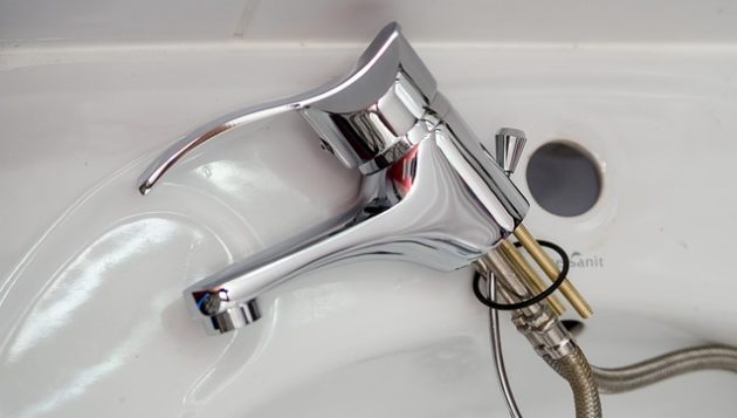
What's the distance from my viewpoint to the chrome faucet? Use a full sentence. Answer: The depth of the chrome faucet is 45.5cm.
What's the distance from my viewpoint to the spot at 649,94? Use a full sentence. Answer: The depth of the spot at 649,94 is 53.1cm.
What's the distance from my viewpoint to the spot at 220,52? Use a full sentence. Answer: The depth of the spot at 220,52 is 48.5cm.
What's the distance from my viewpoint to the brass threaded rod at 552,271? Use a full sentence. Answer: The depth of the brass threaded rod at 552,271 is 49.0cm.
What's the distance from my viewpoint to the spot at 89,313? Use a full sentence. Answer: The depth of the spot at 89,313 is 45.4cm.
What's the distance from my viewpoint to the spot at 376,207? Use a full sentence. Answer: The depth of the spot at 376,207 is 46.0cm.
